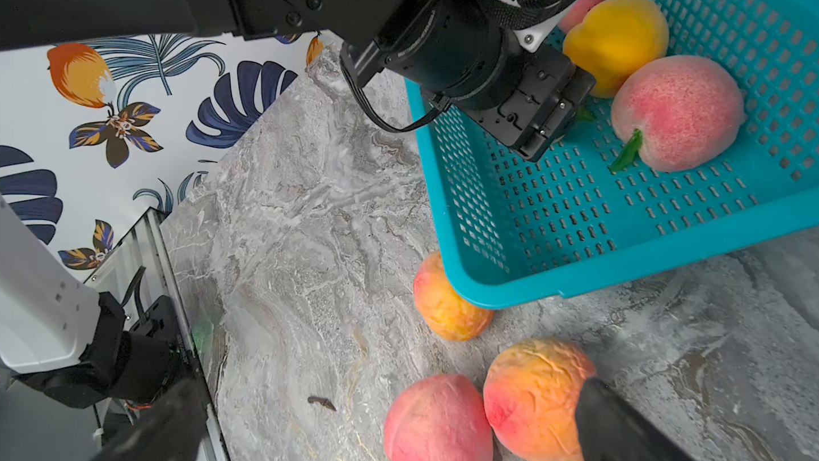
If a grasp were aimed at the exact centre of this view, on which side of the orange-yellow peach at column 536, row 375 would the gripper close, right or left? left
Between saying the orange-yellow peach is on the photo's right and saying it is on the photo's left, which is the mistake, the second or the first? the second
